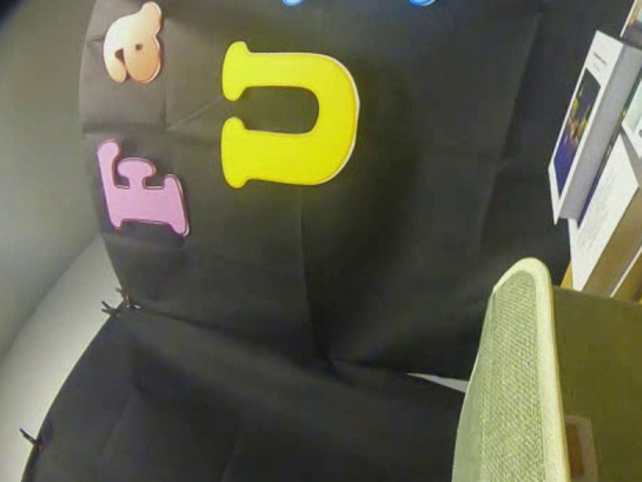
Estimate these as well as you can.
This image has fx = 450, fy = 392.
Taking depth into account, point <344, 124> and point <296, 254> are 34.8 centimeters apart.
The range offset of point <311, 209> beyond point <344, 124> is 12.7 centimeters.
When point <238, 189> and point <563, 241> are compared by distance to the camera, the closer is point <563, 241>.
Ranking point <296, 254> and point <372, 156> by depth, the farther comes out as point <296, 254>.
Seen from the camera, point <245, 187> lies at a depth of 98.2 centimeters.
